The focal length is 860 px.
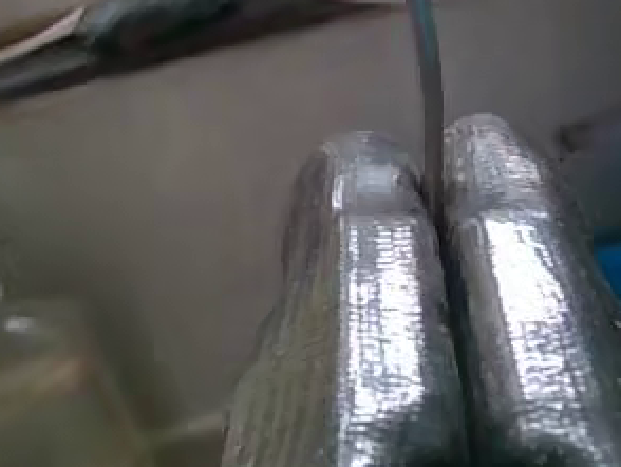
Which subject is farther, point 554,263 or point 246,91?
point 246,91

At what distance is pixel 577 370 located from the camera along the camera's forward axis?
0.196 ft

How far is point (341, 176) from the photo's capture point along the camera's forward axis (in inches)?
3.03

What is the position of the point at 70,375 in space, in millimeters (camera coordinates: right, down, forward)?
(-110, 64, 404)

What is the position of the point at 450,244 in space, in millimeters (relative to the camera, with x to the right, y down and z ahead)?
(12, 1, 73)

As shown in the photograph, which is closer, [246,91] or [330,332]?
[330,332]

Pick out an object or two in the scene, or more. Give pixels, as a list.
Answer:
- clear plastic bottle (30, 413)

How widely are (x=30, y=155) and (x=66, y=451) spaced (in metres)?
0.142

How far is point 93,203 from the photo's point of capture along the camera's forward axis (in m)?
0.422

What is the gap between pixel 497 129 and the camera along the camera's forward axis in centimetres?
9.1

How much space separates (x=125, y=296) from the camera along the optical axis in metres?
0.448

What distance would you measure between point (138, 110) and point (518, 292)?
1.167ft

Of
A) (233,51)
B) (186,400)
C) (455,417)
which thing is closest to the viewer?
(455,417)

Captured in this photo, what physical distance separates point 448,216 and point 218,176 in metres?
0.352

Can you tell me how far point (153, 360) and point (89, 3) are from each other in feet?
0.631

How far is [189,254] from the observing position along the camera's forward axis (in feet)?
1.442

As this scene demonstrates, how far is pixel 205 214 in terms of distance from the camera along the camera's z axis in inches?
16.94

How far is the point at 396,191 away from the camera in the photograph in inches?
2.93
